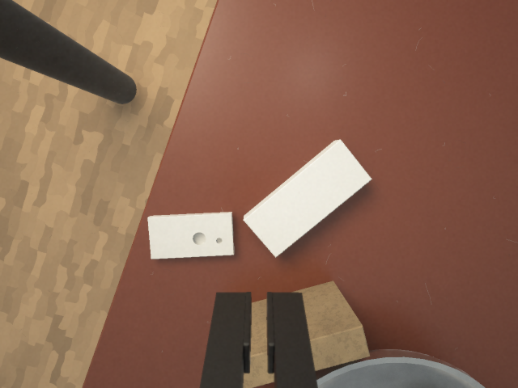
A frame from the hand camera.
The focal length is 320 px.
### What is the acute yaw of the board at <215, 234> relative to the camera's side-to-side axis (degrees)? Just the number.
3

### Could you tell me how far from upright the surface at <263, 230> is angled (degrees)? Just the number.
90

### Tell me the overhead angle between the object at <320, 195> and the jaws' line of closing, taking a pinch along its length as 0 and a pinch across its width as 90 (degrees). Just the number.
40

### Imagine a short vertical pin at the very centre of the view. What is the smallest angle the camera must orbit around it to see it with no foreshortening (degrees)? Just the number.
83

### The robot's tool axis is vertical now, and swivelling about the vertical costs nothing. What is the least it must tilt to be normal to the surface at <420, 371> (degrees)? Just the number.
33

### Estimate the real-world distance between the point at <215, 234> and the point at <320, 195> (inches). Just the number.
4

